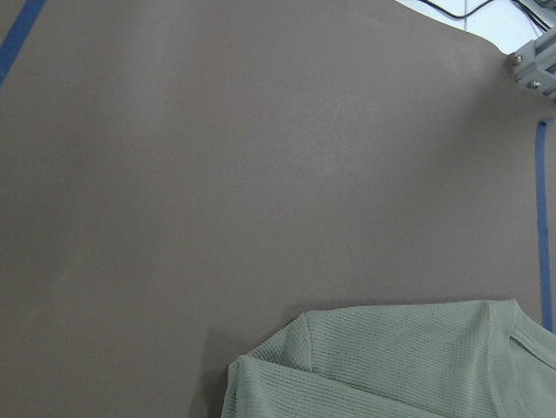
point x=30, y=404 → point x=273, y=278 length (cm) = 14.1
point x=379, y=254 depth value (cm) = 34.0
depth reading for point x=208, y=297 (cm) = 28.4
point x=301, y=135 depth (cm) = 34.7
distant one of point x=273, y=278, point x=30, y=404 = point x=273, y=278
